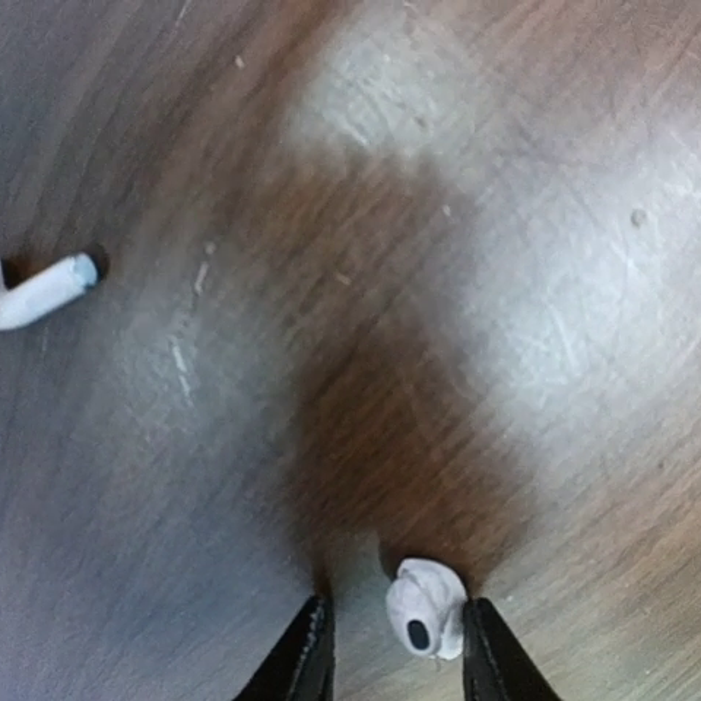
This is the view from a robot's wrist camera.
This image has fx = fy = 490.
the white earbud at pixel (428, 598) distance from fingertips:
0.5 inches.
